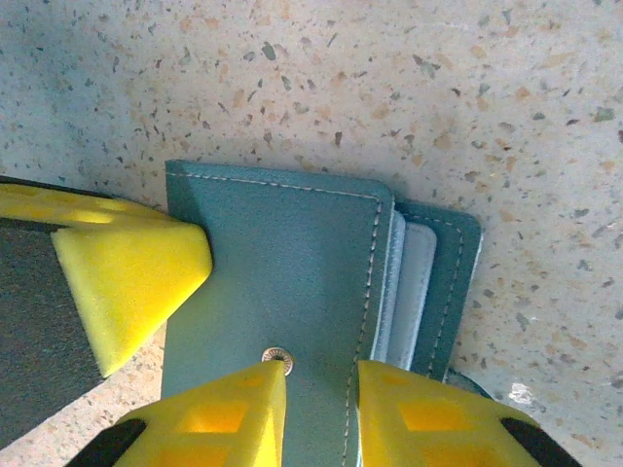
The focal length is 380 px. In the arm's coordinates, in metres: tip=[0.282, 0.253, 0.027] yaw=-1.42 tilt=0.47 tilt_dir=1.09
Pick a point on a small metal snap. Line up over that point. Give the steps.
Small metal snap: pixel (274, 350)
Spot straight below the gripper: (331, 361)
Offset right in the image ≈ -0.018 m
Offset up in the image ≈ 0.000 m
Image right, in the arm's axes = (cos(yaw), sin(yaw)) = (cos(-1.42), sin(-1.42)) = (0.150, -0.989)
Image up, in the arm's axes = (-sin(yaw), cos(yaw)) = (0.989, 0.150)
Move = offset right · image right + offset up · image up = -0.018 · (0.150, -0.989) + 0.000 · (0.989, 0.150) = (-0.003, 0.018) m
Goal = tip + move = (0.282, 0.253) + (-0.003, 0.018) = (0.279, 0.271) m
Distance to move = √((-0.003)² + 0.018²) = 0.018 m
Already lined up (within 0.02 m)? 0.018 < 0.02, so yes
